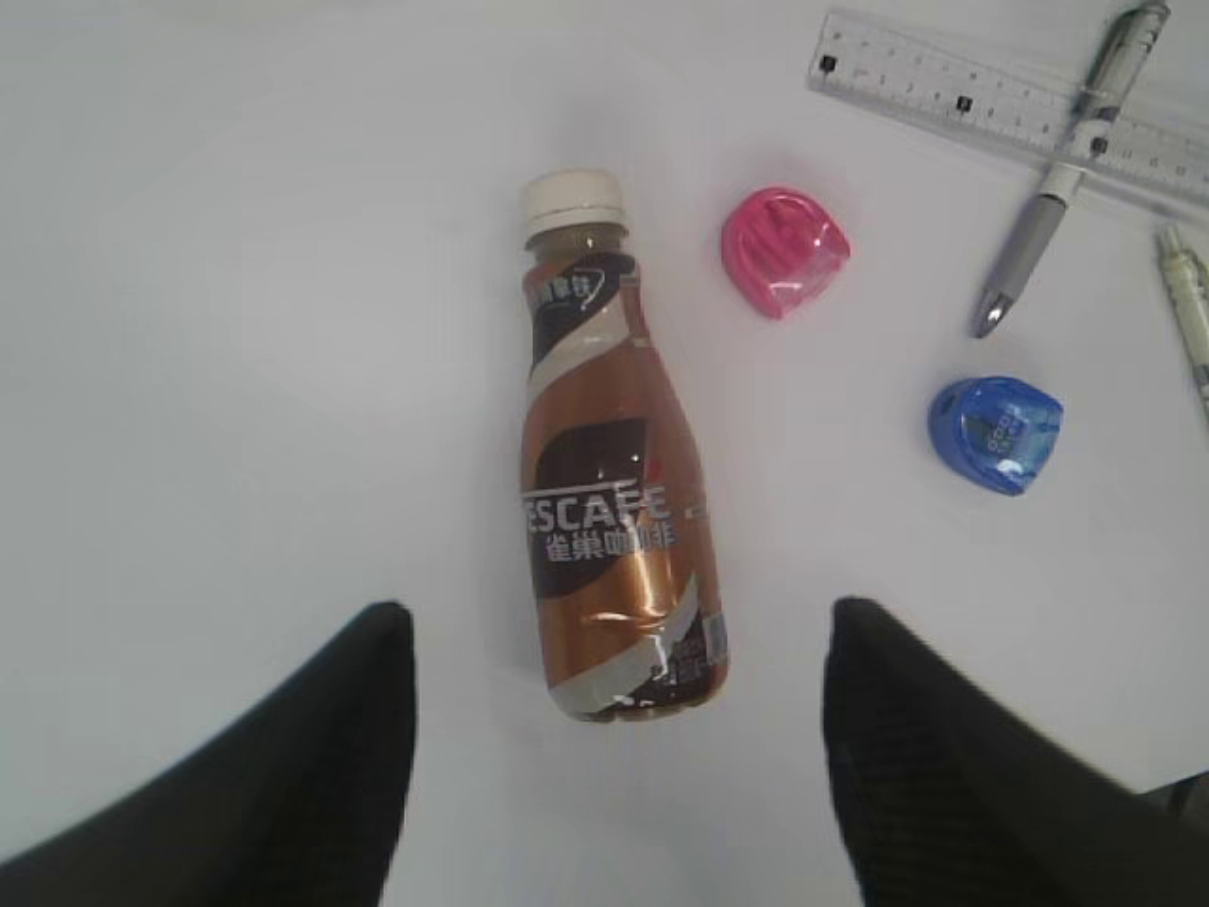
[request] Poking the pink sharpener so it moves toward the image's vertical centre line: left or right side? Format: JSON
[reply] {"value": "right"}
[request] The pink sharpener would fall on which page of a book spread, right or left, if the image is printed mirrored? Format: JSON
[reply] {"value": "left"}
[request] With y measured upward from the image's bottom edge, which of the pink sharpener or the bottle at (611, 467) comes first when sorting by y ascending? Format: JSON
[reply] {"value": "the bottle"}
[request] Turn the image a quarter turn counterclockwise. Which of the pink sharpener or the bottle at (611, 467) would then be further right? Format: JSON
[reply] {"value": "the bottle"}
